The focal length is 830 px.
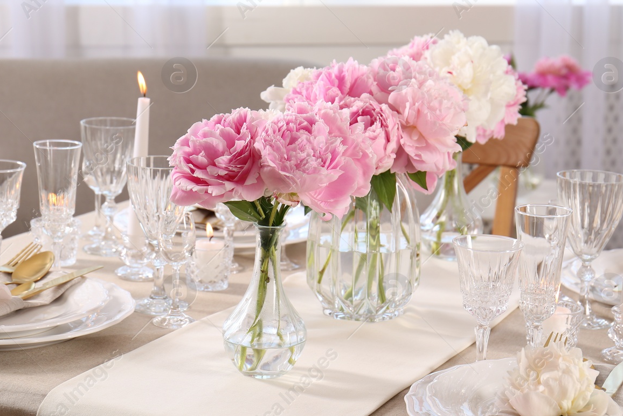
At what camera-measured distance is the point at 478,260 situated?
91 cm

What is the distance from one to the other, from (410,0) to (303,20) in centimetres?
50

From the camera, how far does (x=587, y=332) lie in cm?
114

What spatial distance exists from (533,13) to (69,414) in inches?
110

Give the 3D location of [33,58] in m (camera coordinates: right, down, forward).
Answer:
(-0.88, -0.47, 2.57)

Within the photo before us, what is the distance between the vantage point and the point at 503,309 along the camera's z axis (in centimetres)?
95

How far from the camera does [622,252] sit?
56.3 inches

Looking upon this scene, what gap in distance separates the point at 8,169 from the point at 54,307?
258 mm

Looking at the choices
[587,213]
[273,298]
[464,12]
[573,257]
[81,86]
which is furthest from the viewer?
[464,12]

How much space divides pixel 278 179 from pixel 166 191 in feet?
0.91

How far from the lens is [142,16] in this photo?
9.42 feet

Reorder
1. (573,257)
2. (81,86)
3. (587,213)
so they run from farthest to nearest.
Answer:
(81,86) > (573,257) > (587,213)

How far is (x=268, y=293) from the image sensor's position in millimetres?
932

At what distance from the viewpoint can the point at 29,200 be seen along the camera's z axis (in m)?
2.37

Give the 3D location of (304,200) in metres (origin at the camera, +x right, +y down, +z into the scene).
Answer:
(-0.01, -0.01, 0.85)

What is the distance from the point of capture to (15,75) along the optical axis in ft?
7.68

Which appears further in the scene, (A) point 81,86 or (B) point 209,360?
(A) point 81,86

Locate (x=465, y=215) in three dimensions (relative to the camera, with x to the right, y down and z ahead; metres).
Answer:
(0.27, 0.01, 1.45)

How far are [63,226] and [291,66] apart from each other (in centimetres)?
143

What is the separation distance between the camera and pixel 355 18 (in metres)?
3.14

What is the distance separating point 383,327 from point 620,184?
1.20 ft

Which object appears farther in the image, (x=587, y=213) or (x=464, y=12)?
(x=464, y=12)

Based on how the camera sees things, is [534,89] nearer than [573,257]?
No
